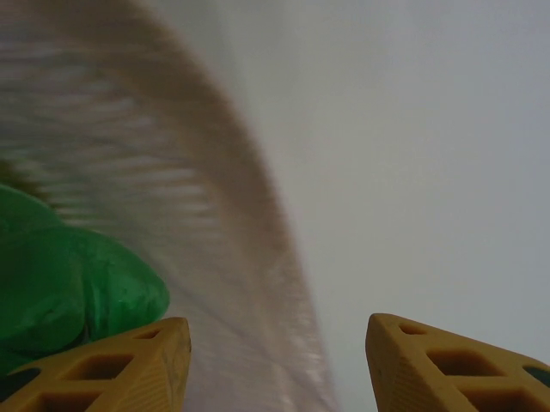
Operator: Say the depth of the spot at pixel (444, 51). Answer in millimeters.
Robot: 207 mm, roughly.
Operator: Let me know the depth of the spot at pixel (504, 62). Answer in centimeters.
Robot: Estimated at 21.3 cm.
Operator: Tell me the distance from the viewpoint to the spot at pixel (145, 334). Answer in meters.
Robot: It's about 0.081 m away.
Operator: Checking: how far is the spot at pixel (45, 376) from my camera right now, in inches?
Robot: Approximately 2.4 in.
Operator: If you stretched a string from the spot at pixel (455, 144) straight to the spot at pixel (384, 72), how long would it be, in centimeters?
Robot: I get 7.4 cm.
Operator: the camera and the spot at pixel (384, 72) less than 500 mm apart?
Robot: yes
